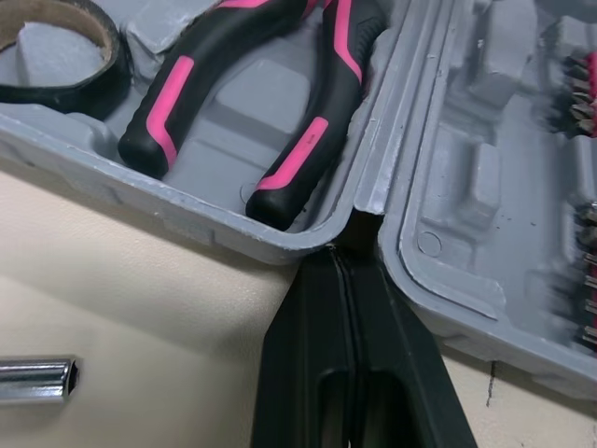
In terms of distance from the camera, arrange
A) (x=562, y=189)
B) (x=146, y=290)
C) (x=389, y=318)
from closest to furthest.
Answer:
1. (x=389, y=318)
2. (x=146, y=290)
3. (x=562, y=189)

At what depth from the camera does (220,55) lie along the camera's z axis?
10.0cm

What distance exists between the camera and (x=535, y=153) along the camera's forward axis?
125 millimetres

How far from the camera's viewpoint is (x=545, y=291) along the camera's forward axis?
102mm

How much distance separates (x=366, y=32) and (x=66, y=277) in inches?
4.30

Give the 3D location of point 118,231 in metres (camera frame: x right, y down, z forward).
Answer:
(-0.046, 0.001, 0.091)

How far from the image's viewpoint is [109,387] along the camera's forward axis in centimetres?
7.8

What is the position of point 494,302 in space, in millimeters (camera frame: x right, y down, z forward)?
(42, 17, 80)

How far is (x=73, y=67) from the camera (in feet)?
0.302

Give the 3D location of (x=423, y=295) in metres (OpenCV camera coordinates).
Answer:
(0.024, 0.014, 0.075)

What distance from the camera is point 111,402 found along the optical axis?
0.251ft

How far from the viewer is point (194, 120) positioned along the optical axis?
0.335 feet

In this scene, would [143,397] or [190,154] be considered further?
[190,154]

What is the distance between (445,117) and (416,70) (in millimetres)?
19

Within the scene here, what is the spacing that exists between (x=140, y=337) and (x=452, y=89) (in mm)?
121

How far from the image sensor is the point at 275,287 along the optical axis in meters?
0.092

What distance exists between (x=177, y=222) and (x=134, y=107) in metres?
0.042

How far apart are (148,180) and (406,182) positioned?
5.9 cm

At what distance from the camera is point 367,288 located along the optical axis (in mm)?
73

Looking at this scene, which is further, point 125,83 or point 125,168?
point 125,83

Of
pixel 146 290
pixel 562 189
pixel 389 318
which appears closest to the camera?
pixel 389 318

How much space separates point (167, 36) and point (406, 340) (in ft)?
0.309
